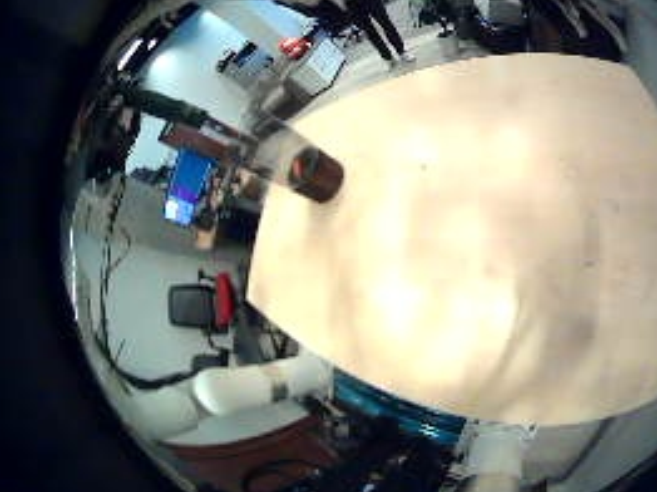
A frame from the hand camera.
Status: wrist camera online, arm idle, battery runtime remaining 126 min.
Q1. What depth does the camera see the spot located at (307, 169) at? I need it in cm.
A1. 38.1 centimeters

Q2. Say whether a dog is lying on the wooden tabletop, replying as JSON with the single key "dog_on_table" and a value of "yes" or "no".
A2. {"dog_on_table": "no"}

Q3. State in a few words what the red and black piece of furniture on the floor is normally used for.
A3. Sitting on

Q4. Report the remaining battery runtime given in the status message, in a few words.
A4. 126 min

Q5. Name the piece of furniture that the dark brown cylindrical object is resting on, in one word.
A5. Table

